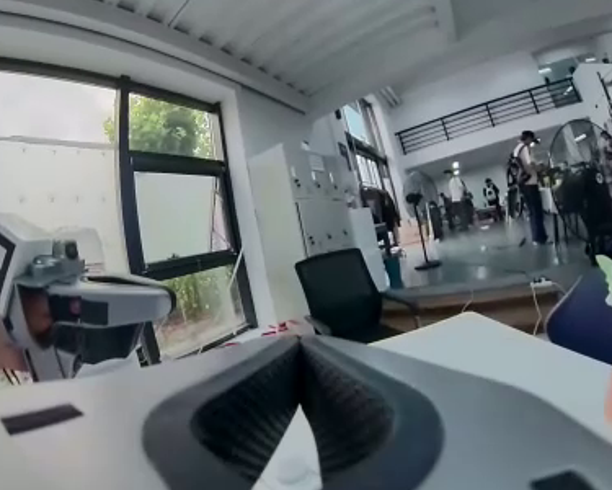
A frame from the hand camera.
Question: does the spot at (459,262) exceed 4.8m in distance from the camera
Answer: No.

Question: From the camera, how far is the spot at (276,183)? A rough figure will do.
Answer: It's about 1.9m away.

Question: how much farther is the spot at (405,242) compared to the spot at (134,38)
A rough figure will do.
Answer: About 4.1m further away.

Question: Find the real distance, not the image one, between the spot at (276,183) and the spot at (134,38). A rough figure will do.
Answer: roughly 1.5m

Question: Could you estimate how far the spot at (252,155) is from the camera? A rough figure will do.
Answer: Looks like 2.1m.

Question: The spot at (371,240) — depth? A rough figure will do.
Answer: The spot at (371,240) sits about 2.7m away.

